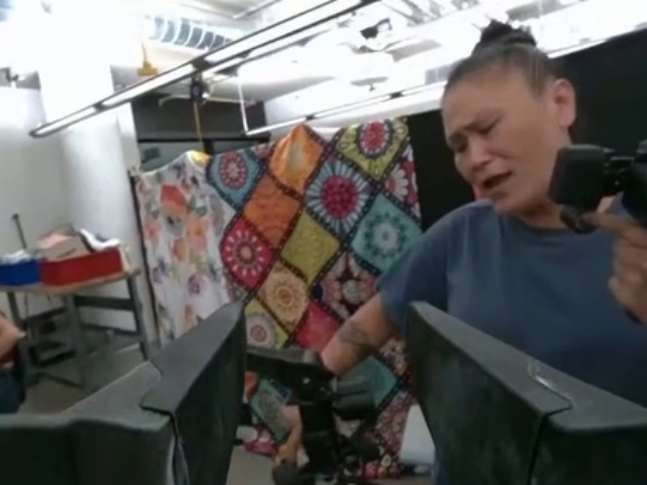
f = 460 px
Okay, the surface at column 38, row 255 versus the surface at column 68, row 331: which one's closer to the camera?
the surface at column 38, row 255
At which pixel can you see a patchwork blanket, and how far away, in cm?
column 293, row 229, 214 centimeters
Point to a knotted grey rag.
knotted grey rag not found
Along the viewing direction, how far away is the surface at column 480, row 392? A rough figure will do.
about 7 centimeters
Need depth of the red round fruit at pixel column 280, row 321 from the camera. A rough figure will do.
not visible
